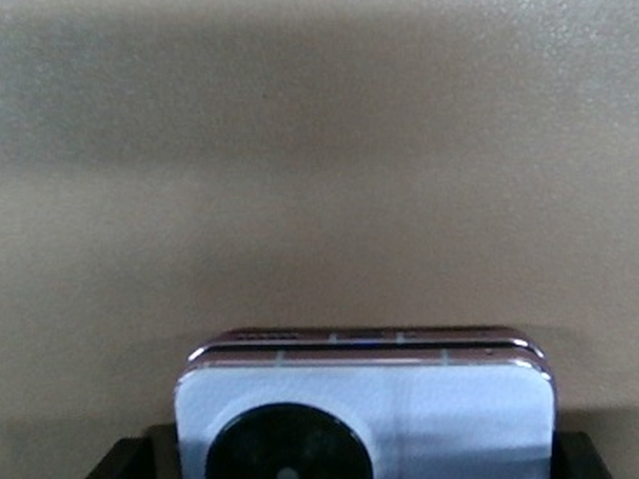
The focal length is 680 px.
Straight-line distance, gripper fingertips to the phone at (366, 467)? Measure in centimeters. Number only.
3
